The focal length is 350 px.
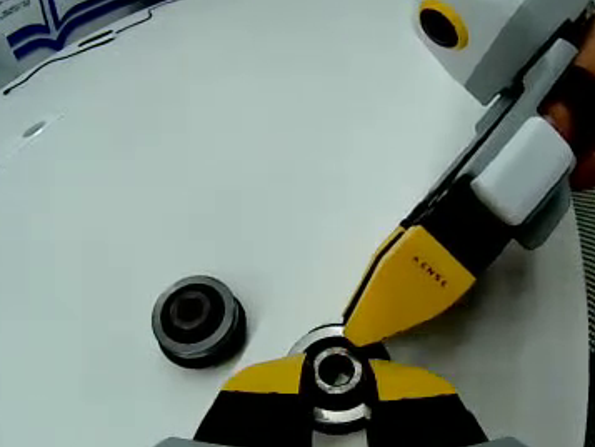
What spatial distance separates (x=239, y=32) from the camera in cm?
53.0

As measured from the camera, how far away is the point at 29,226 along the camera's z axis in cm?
24.3

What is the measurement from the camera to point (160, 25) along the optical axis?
0.700 m

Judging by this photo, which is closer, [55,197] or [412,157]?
[412,157]

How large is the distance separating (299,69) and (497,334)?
341mm

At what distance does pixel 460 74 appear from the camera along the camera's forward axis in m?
0.149

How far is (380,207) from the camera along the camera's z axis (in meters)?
0.212

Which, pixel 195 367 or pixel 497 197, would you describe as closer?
pixel 497 197

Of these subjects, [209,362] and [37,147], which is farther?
[37,147]

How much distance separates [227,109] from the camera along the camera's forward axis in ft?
1.065

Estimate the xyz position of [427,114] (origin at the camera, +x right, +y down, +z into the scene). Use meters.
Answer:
(0.112, -0.094, 0.281)

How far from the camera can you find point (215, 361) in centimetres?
14.8

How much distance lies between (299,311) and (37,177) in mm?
313

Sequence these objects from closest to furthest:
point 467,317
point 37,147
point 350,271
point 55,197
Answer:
point 467,317
point 350,271
point 55,197
point 37,147

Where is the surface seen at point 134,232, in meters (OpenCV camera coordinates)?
(-0.111, 0.008, 0.222)

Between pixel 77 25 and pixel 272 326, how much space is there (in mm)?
2520

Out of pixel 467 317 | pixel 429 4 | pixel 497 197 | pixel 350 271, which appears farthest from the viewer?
pixel 350 271

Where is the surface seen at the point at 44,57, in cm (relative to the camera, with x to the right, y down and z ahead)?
(-164.2, -98.4, 162.4)

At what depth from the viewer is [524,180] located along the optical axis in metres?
0.091

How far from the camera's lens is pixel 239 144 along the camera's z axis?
10.97 inches

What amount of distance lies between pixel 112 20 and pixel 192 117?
2426 millimetres

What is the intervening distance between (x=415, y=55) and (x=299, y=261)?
0.325 metres

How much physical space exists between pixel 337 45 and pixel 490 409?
440mm
